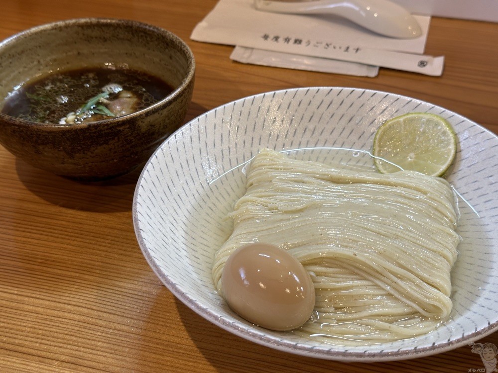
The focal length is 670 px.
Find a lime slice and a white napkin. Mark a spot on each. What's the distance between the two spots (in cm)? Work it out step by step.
Lime slice: pixel (415, 144), depth ≈ 43.5 cm
White napkin: pixel (301, 61), depth ≈ 57.2 cm
Gap in the image plane ≈ 10.2 cm
Depth gap = 57.2 - 43.5 = 13.7 cm
Distance = √(gap in the image plane² + depth gap²) = √(10.2² + 13.7²) = 17.1 cm
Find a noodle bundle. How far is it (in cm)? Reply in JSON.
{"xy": [354, 244], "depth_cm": 36.2}
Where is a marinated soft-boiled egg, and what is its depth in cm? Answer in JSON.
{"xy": [268, 286], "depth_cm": 32.8}
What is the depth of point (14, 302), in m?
0.370
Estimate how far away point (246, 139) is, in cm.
44.3
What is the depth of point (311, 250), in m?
0.362
